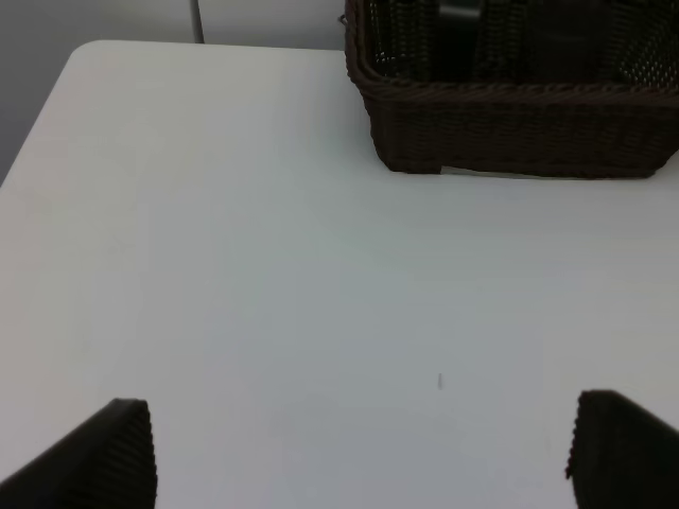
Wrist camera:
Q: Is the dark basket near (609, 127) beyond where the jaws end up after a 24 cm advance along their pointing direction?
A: Yes
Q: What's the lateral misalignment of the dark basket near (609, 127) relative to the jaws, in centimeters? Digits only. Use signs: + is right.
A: +19.5
